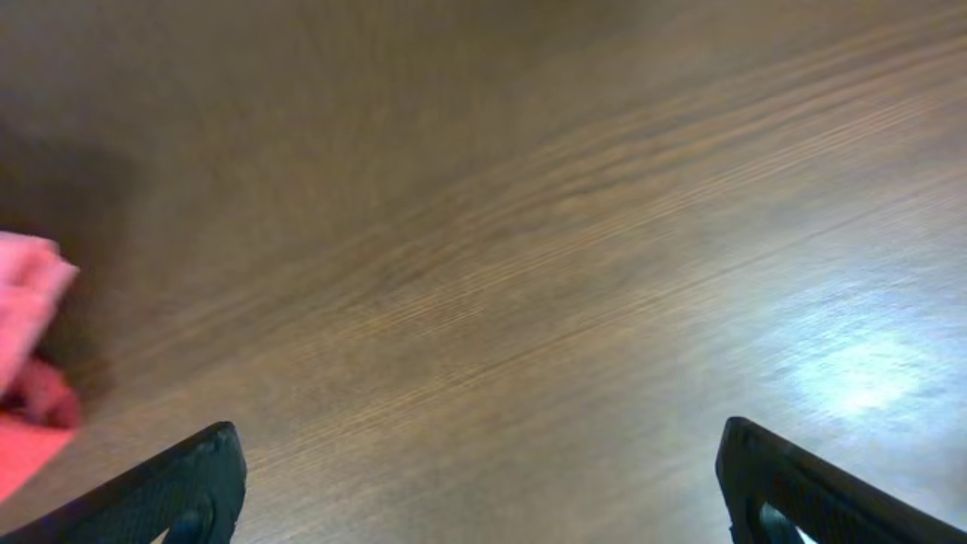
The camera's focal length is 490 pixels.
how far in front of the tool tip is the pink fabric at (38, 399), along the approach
Approx. 11.0 cm.
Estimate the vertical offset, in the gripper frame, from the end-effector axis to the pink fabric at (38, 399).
Down: 8.4 cm.
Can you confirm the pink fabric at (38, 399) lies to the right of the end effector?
No.
